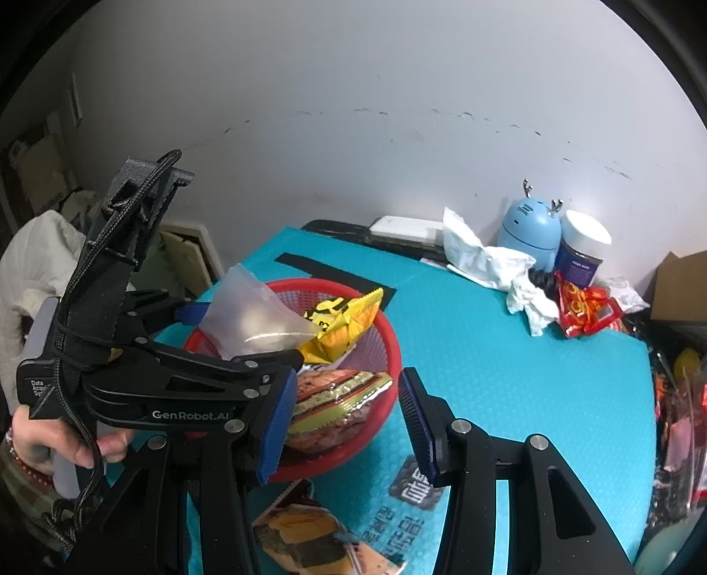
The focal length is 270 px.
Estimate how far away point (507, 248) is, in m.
0.281
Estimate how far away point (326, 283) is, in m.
0.248
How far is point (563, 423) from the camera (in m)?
0.170
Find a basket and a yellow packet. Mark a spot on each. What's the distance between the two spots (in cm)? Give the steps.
Basket: pixel (376, 352), depth ~ 20.5 cm
Yellow packet: pixel (342, 318), depth ~ 18.2 cm
Offset across the image ~ 3.8 cm
Depth offset = 20.5 - 18.2 = 2.3 cm
Total distance = sqrt(offset across the image**2 + depth offset**2) = sqrt(3.8**2 + 2.3**2) = 4.4 cm
